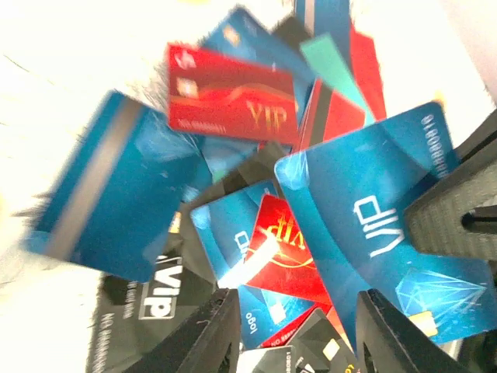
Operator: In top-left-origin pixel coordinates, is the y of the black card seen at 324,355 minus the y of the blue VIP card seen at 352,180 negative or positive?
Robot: positive
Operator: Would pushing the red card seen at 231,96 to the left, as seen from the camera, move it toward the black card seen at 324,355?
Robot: no
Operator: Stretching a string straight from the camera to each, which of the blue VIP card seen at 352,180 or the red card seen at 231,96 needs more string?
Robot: the red card
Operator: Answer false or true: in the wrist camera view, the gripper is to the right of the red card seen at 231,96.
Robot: true
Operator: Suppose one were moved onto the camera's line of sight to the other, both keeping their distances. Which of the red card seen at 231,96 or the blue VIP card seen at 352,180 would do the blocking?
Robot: the blue VIP card
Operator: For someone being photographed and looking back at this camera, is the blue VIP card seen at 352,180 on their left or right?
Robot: left
